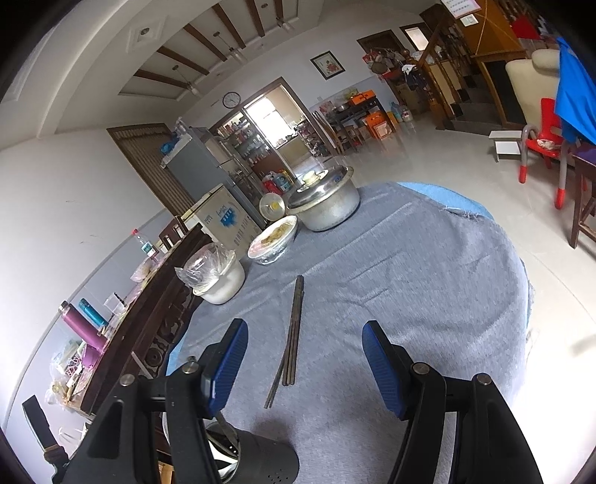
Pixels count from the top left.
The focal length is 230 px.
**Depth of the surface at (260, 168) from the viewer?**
447 cm.

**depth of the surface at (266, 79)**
343 cm.

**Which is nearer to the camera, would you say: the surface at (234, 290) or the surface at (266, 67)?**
The surface at (234, 290).

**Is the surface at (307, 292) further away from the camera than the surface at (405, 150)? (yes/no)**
No.

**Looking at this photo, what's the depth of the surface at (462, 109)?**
180 cm.

